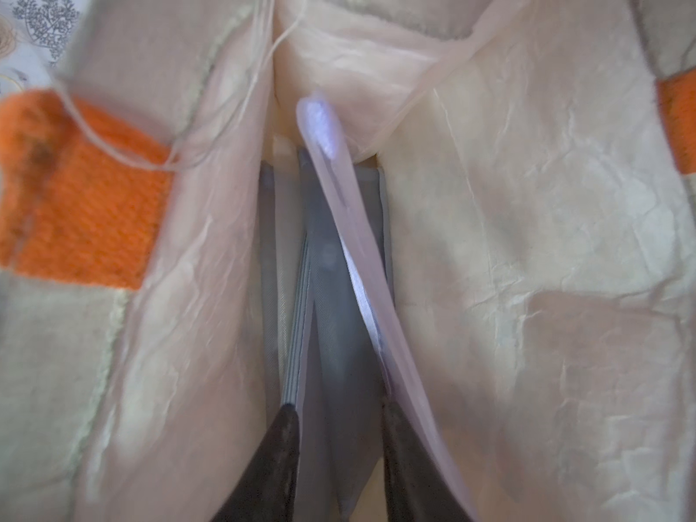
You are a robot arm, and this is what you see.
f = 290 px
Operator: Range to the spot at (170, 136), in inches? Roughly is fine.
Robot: roughly 3 in
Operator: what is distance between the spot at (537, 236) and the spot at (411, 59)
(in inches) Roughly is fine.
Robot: roughly 5 in
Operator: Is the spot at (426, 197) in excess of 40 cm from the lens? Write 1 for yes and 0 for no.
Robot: 0
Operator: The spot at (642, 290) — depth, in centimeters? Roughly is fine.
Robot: roughly 16 cm
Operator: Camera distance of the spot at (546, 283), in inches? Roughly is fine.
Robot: roughly 8 in
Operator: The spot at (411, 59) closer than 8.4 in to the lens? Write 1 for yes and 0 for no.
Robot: 1
